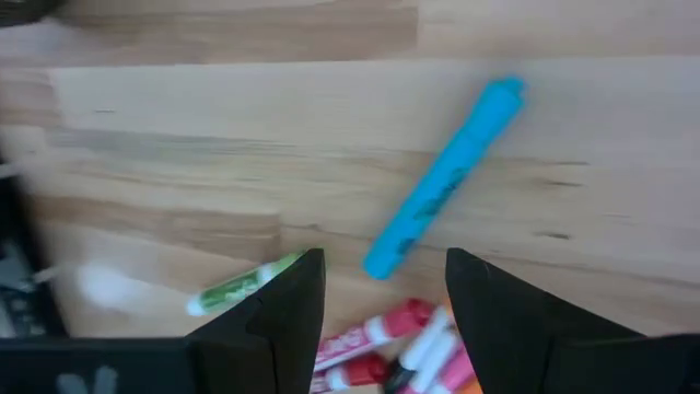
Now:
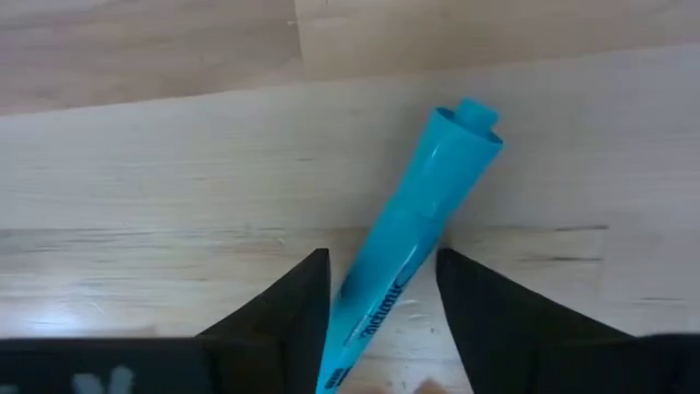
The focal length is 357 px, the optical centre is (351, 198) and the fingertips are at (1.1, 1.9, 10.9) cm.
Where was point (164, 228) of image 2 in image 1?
[308, 143]
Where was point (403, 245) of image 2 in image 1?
[462, 157]
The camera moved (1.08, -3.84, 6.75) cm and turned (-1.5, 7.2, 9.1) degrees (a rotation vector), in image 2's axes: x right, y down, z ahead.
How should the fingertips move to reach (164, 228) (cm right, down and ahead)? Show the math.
Same point in image 1: (308, 143)
Lens distortion: small
With the camera's turn undone = (308, 143) rotated by (1.5, -7.2, -9.1) degrees = (252, 143)
Shift in x = 252 - 164 = 88 px
Pixels from centre = 252 - 351 = -99 px
Depth = (focal length * move right - pixels from centre * move ahead) / shift = (357 * 1.08 - (-99) * 6.75) / 88 = (385.56 - (-668.25)) / 88 = 1053.81 / 88 = 12.0 cm
Right of the camera = (x - centre x) * depth / focal length = (164 - 351) * 12.0 / 357 = -6.3 cm
Down from the camera = (y - centre y) * depth / focal length = (228 - 198) * 12.0 / 357 = 1.0 cm
Offset = (right, down, depth) - fingertips = (-6.3, 1.0, 12.0) - (1.1, 1.9, 10.9) = (-7.4, -0.9, 1.1) cm
Between the fingers? no
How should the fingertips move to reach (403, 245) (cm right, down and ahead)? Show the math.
Same point in image 1: (462, 157)
Lens distortion: small
With the camera's turn undone = (462, 157) rotated by (1.5, -7.2, -9.1) degrees = (407, 136)
Shift in y = 136 - 245 = -109 px
Pixels from centre = 136 - 198 = -62 px
Depth = (focal length * move down - pixels from centre * move ahead) / shift = (357 * (-3.84) - (-62) * 6.75) / (-109) = (-1370.88 - (-418.5)) / (-109) = -952.38 / (-109) = 8.7 cm
Right of the camera = (x - centre x) * depth / focal length = (403 - 351) * 8.7 / 357 = 1.3 cm
Down from the camera = (y - centre y) * depth / focal length = (245 - 198) * 8.7 / 357 = 1.1 cm
Offset = (right, down, depth) - fingertips = (1.3, 1.1, 8.7) - (1.1, 1.9, 10.9) = (0.2, -0.8, -2.2) cm
Between the fingers? maybe
